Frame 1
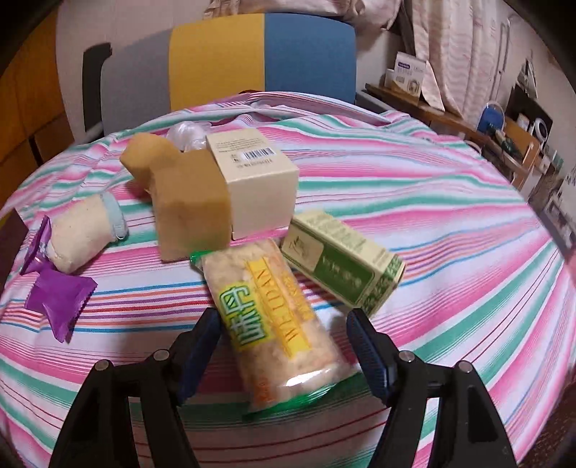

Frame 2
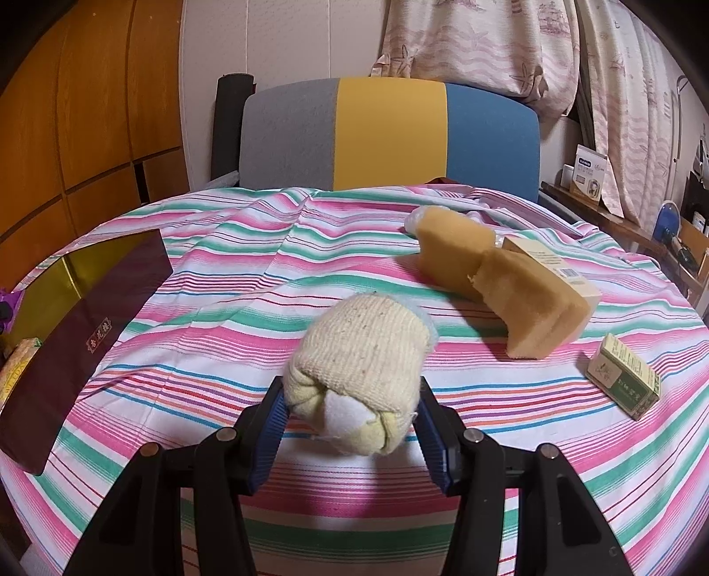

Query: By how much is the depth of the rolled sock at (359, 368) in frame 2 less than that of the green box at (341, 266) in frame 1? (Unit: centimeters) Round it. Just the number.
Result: 3
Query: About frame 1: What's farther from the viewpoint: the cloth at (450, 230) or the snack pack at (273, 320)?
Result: cloth
